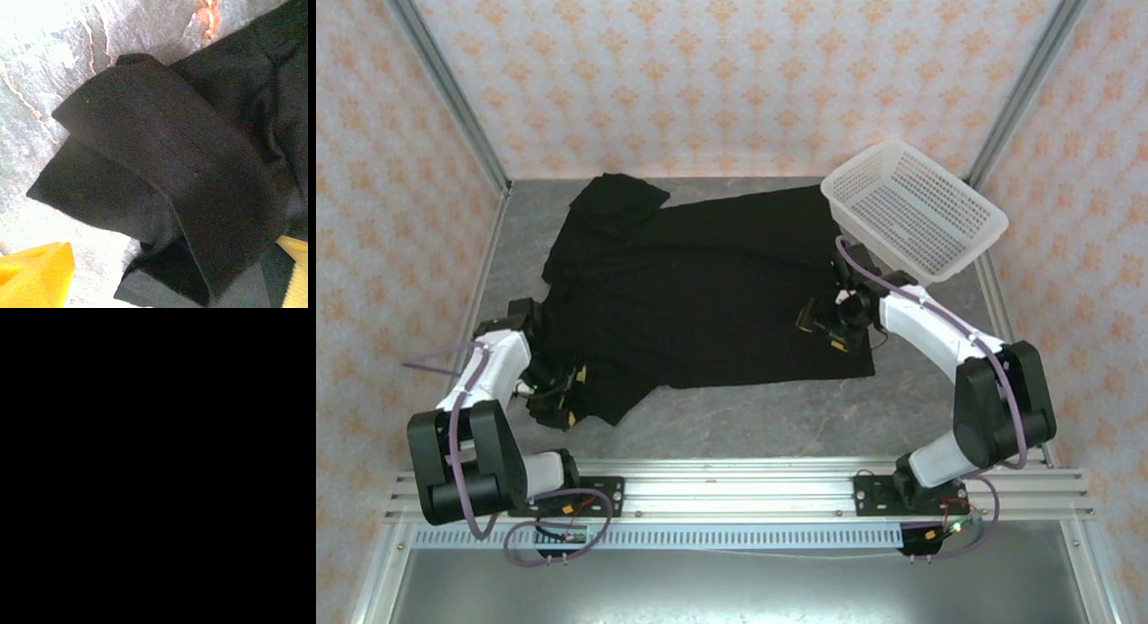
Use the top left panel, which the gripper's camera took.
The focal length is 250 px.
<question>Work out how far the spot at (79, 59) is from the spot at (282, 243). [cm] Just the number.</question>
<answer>9.1</answer>
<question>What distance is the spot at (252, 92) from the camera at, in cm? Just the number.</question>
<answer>8.4</answer>
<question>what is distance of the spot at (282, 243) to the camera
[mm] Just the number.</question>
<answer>80</answer>
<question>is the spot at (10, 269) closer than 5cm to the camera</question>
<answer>no</answer>
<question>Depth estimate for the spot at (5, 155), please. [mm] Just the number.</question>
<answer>111</answer>
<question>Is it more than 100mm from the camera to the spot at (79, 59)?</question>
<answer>no</answer>
